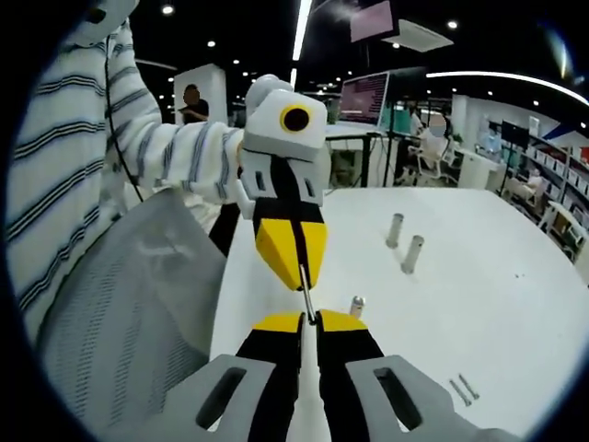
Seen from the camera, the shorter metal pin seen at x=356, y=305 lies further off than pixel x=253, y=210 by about 3.5 cm.
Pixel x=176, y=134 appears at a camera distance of 22.6 cm.
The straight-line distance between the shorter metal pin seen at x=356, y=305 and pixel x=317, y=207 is 10.2 cm.
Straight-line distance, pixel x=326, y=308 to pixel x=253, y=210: 17.0 cm.
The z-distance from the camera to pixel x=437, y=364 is 14.4 cm.
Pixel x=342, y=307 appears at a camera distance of 23.9 cm.
